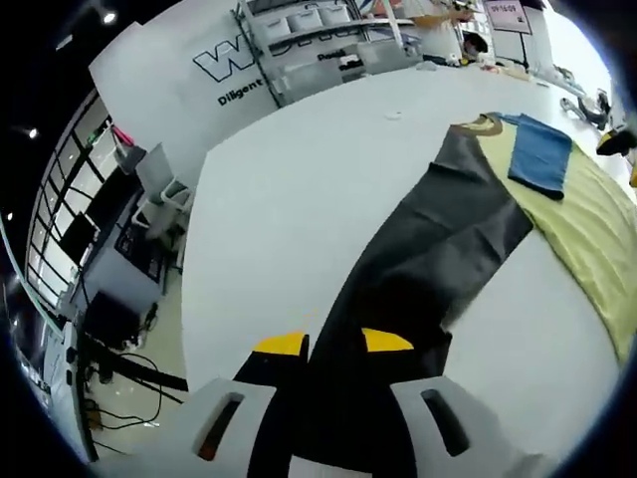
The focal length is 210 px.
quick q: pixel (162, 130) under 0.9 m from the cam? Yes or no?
No.

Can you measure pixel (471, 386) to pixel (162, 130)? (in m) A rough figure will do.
About 2.7 m.

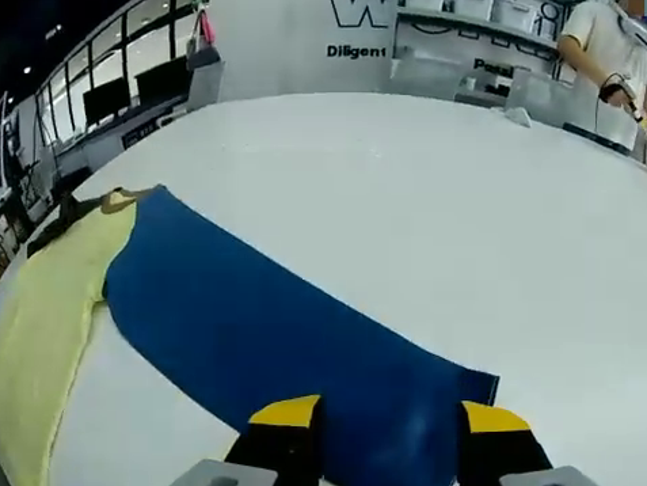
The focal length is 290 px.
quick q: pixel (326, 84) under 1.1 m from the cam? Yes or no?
No.

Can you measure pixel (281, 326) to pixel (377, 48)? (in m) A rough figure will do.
About 2.6 m.

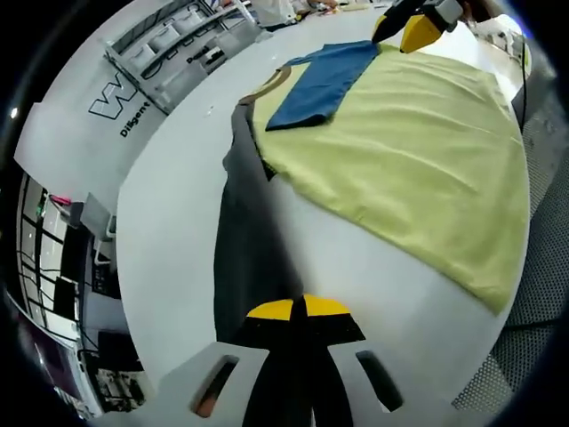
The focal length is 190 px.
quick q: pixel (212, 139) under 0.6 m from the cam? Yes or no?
Yes.

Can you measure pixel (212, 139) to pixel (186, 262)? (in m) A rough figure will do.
About 0.2 m.

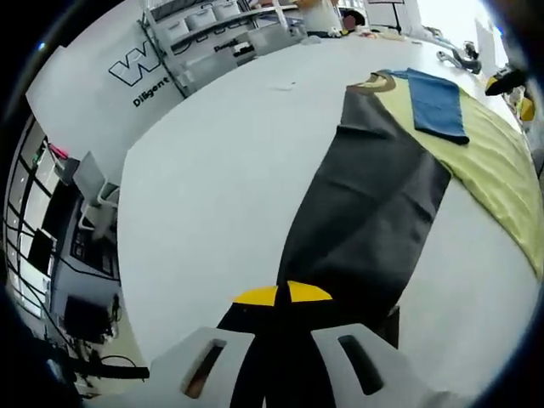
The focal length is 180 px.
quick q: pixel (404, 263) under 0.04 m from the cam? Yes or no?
No.

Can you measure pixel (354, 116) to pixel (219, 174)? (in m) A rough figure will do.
About 0.2 m.

